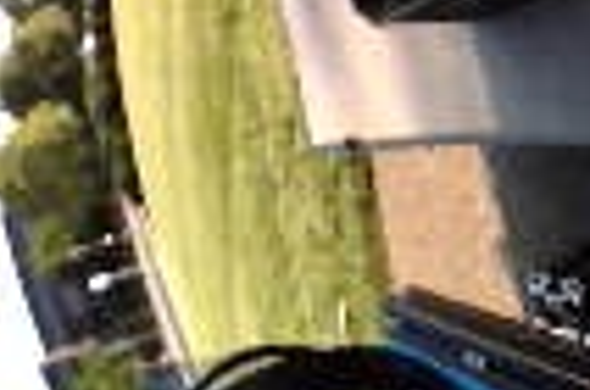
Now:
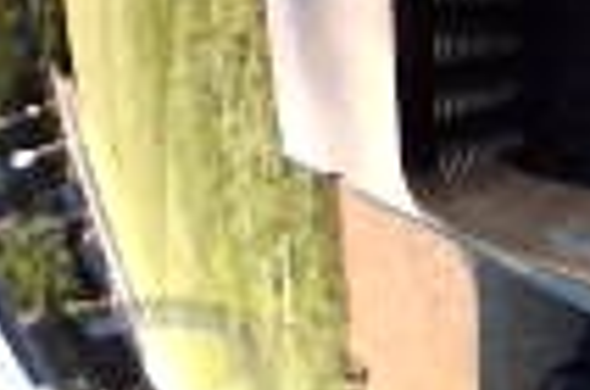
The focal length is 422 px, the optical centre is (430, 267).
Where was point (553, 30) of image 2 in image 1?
out of view
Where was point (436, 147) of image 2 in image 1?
out of view
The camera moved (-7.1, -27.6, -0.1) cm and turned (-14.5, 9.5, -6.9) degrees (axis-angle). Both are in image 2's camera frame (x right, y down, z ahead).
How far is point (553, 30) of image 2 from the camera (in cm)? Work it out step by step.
In image 1: out of view, so can't triangulate
Estimated depth ≈ 29.7 cm
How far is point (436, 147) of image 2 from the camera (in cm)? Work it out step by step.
In image 1: out of view, so can't triangulate
Estimated depth ≈ 28.4 cm
